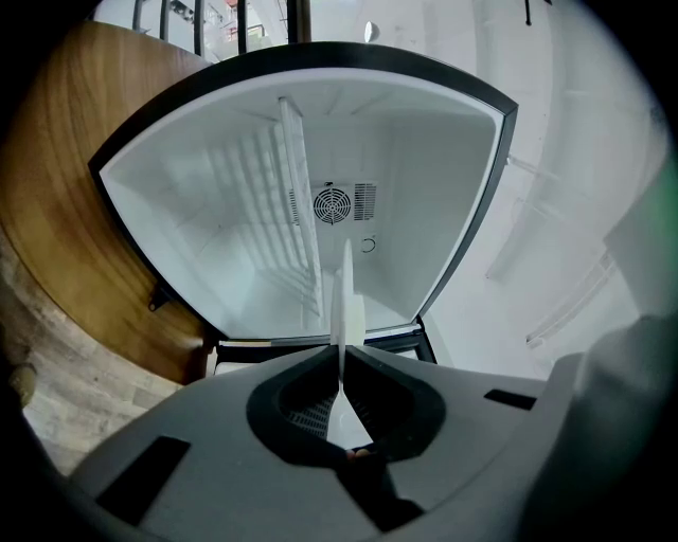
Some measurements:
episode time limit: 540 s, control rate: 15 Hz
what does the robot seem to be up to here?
It seems to be reaching a thin pale item into or out of an open white compartment that looks like a small fridge.
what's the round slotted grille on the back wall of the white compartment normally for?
It normally lets air flow through while covering a fan.
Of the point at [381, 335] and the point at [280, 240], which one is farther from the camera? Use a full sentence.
For the point at [280, 240] versus the point at [381, 335], the deeper object is the point at [280, 240].
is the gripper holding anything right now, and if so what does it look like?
It seems to have a thin, whitish, flat piece between its jaws, though it's hard to say what it is.
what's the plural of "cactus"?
cacti or cactuses
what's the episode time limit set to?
The episode time limit is 540 s.
